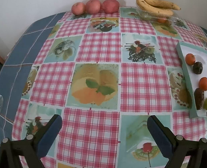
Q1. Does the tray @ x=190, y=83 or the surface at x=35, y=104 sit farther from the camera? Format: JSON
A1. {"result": "surface at x=35, y=104"}

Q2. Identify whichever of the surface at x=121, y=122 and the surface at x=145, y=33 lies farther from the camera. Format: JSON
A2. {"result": "surface at x=145, y=33"}

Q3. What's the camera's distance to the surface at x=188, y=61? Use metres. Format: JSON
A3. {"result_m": 0.215}

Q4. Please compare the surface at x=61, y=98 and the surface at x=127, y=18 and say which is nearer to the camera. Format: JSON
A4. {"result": "surface at x=61, y=98"}

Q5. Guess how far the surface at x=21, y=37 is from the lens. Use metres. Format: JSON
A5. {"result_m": 0.418}

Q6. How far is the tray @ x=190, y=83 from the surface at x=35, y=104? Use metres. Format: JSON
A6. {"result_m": 0.396}

